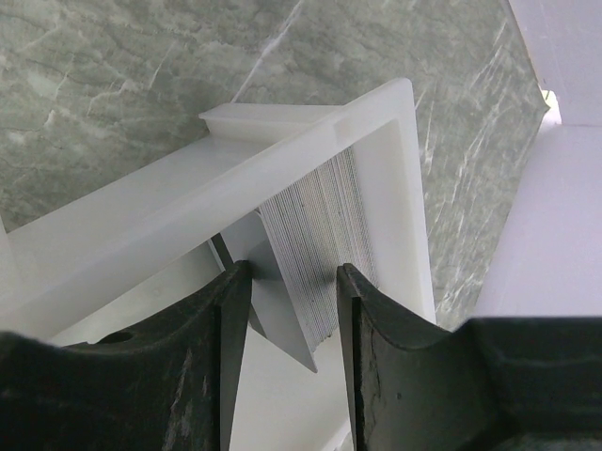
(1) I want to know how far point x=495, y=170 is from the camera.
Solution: 37.4 cm
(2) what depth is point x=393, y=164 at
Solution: 13.4 cm
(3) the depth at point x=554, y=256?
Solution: 43.7 cm
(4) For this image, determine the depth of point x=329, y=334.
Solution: 16.3 cm
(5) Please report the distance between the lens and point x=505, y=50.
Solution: 32.4 cm
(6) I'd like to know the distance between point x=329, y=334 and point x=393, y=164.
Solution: 7.9 cm
